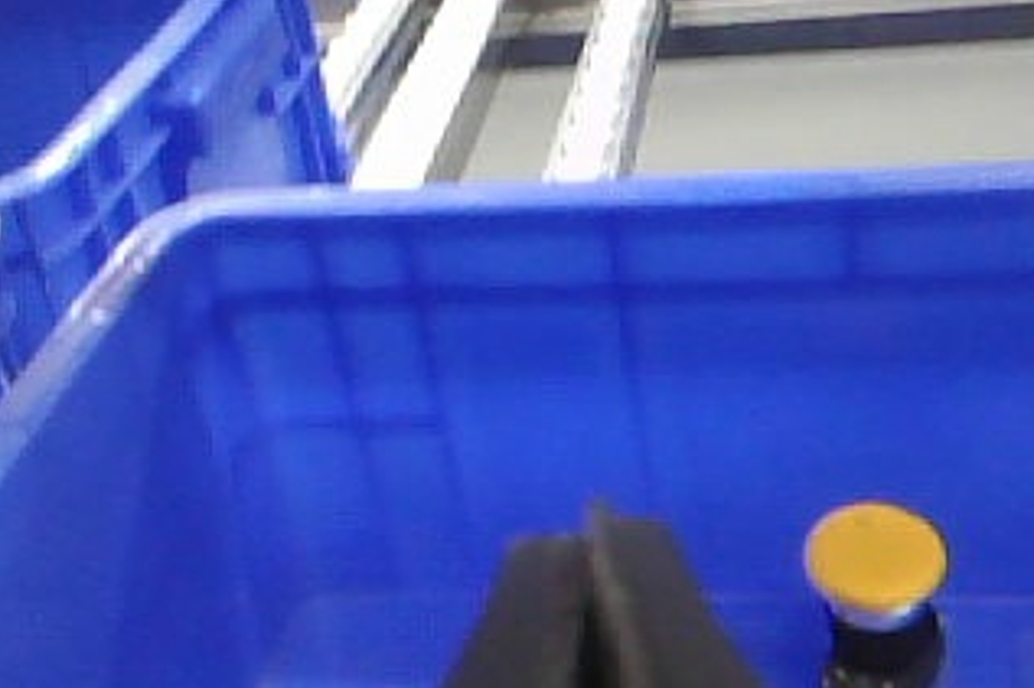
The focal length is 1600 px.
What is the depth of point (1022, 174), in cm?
45.1
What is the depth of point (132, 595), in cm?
44.9
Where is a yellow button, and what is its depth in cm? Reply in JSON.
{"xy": [875, 555], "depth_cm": 44.5}
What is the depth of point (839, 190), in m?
0.457
